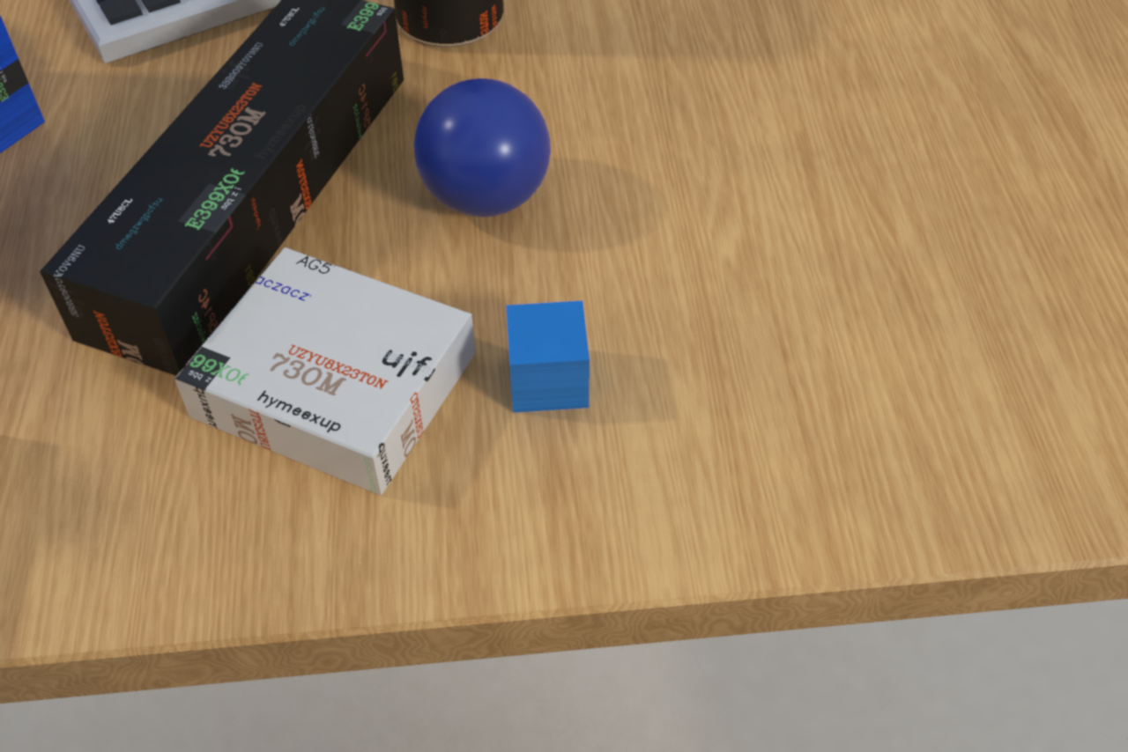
Input: Give me the range from the camera to the ball located at (482, 147).
Output: 50.6 cm.
Input: What's the distance from my viewpoint to the cube located at (548, 356)?
Output: 46.4 cm.
Input: delta depth the point at (869, 187) vs the point at (709, 524)?
Output: 10.6 cm.
Input: Say the depth of the box located at (226, 182).
Output: 50.3 cm.
Input: Check whether the distance from the camera to the point at (220, 423) exceeds 78 cm. (yes/no)
Output: No.
